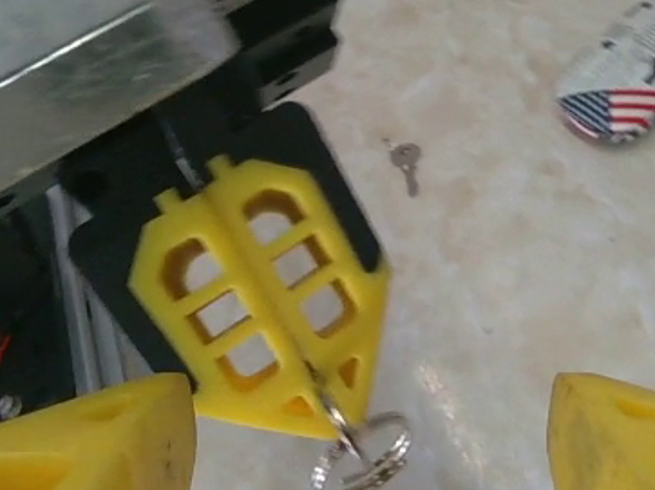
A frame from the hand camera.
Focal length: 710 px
fingertips to the key along approach axis - 34.9 cm
sideways alignment to the key - Right: 2.6 cm
